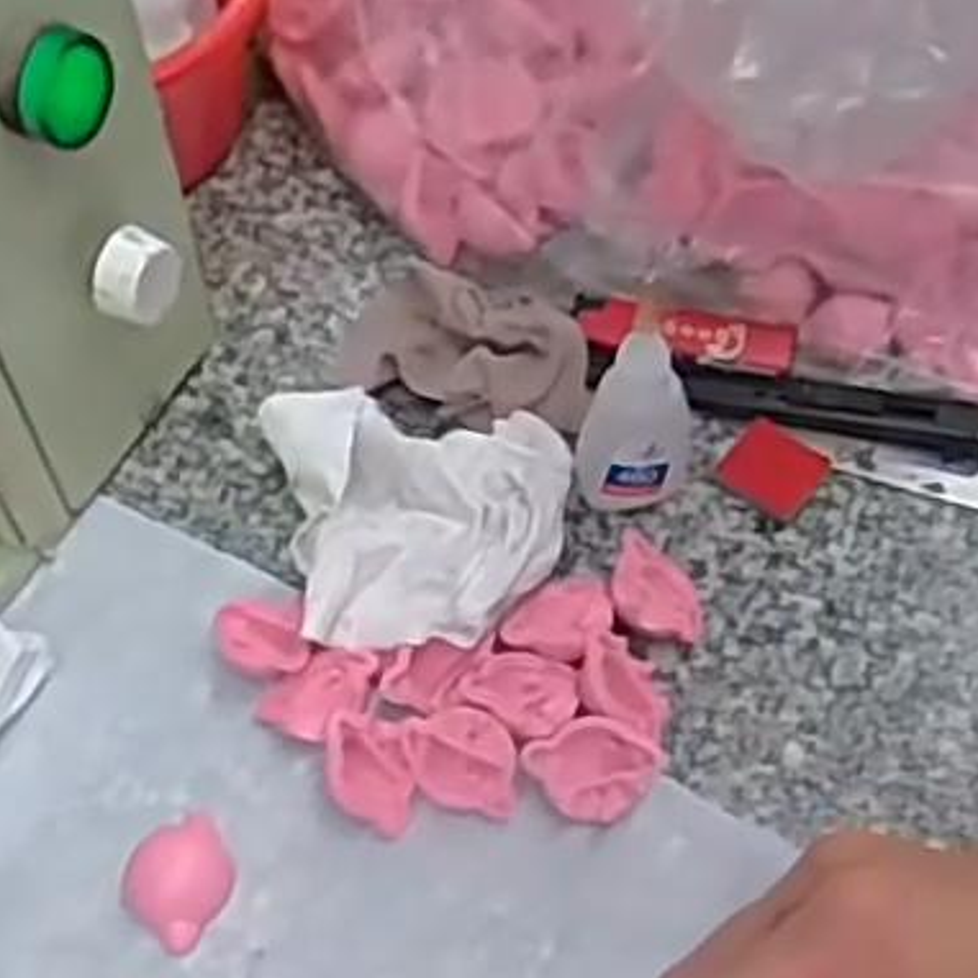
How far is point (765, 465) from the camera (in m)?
0.479
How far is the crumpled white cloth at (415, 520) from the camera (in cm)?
44.6
